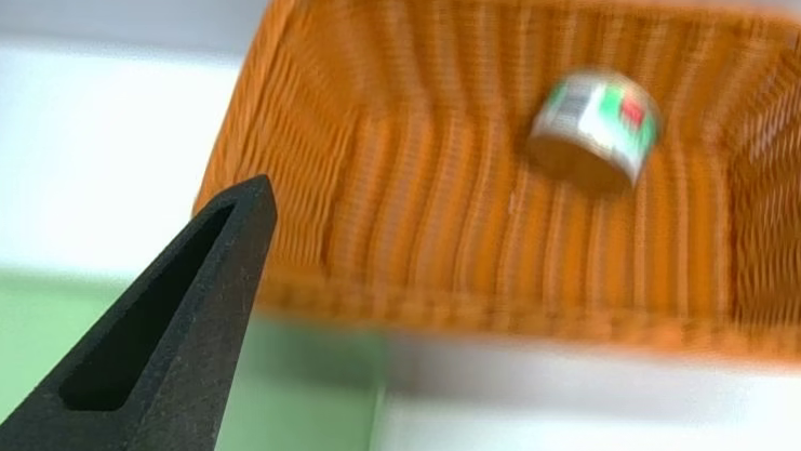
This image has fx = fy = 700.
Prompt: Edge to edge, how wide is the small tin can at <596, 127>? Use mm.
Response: 59 mm

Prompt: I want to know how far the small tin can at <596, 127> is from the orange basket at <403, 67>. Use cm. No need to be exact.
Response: 13 cm

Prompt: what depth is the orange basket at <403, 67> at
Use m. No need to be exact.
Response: 0.41 m

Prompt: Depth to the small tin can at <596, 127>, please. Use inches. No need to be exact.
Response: 14 in

